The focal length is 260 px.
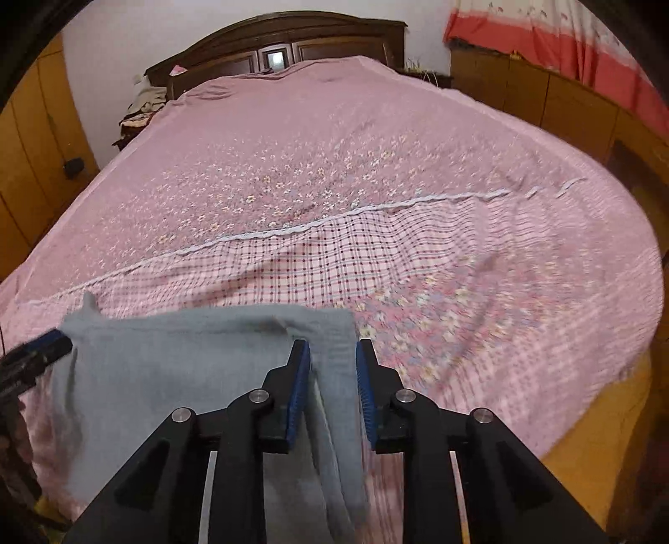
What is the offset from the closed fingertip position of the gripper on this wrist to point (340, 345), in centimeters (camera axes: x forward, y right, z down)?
(0.6, 0.3, 0.1)

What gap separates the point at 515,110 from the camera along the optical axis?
1059 millimetres

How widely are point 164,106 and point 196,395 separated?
6.353 feet

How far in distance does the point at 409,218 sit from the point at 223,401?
198 mm

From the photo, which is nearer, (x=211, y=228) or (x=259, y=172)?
(x=211, y=228)

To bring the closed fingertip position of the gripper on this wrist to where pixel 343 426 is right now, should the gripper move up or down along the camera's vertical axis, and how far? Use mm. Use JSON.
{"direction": "down", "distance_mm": 35}

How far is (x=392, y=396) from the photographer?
0.074m

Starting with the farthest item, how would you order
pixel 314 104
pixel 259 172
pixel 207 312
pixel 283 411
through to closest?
pixel 314 104 → pixel 259 172 → pixel 207 312 → pixel 283 411

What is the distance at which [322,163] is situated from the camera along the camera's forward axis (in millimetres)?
295

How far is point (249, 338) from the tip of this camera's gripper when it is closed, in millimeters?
51

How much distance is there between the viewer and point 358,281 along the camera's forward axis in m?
0.175

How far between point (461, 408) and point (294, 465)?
9.7 centimetres

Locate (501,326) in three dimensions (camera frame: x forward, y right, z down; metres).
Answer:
(0.145, 0.116, 0.034)

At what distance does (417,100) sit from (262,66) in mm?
1472

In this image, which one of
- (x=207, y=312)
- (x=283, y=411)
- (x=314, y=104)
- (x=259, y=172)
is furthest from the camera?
(x=314, y=104)

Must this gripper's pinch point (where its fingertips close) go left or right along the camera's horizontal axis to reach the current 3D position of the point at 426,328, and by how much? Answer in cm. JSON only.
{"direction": "right", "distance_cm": 5.7}

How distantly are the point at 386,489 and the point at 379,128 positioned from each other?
0.447 meters

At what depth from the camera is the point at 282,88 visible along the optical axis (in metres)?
0.825

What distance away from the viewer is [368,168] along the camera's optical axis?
0.905 ft

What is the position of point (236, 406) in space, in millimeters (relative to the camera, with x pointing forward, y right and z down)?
(68, -30, 40)

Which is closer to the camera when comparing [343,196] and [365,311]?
[365,311]

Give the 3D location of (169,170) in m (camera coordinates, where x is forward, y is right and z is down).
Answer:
(0.374, -0.307, -0.201)

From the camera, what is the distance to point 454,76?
4.818 feet

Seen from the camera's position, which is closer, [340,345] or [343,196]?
[340,345]

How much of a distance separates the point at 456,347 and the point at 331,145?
1.013 ft

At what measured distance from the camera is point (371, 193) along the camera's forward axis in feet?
0.792

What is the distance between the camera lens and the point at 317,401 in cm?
11.3
